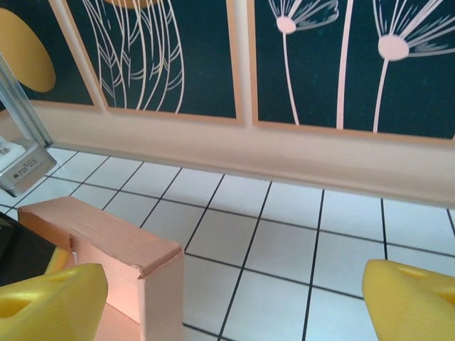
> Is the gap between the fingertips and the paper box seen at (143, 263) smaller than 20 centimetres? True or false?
True.
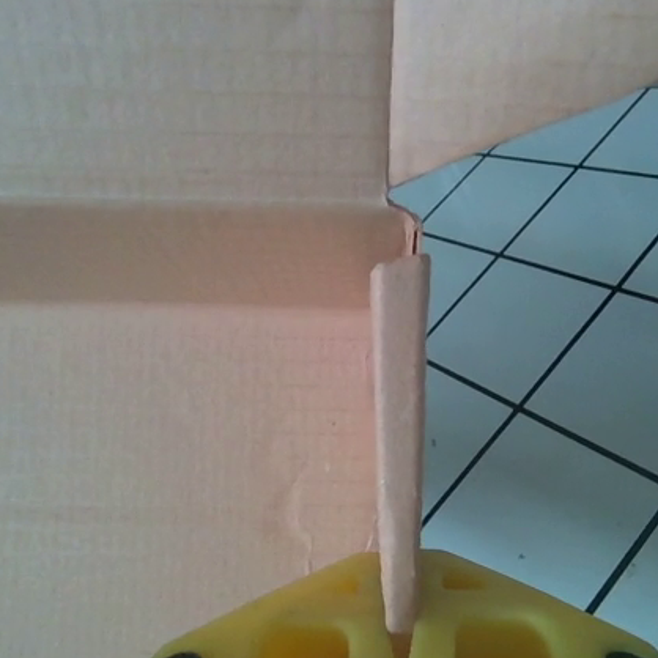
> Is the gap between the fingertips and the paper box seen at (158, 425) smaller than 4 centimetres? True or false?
False.
